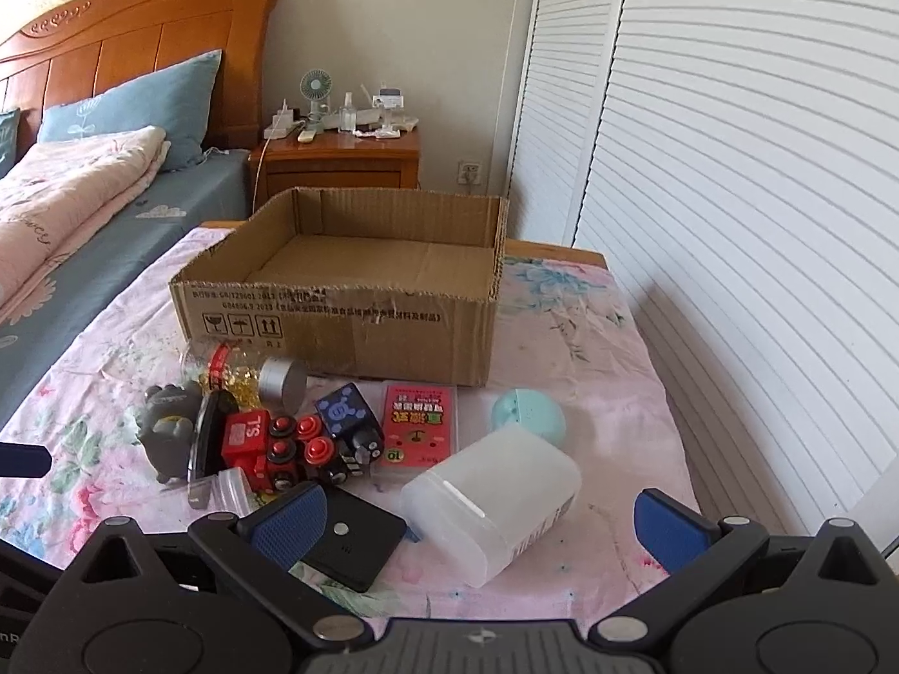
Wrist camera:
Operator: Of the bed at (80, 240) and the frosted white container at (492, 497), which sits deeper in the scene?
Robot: bed
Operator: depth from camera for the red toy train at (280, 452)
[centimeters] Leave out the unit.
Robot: 26.1
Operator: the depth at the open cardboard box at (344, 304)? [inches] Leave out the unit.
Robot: 12.3
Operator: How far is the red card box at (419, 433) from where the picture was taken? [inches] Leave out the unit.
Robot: 12.4
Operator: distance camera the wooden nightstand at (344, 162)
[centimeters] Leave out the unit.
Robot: 115.2
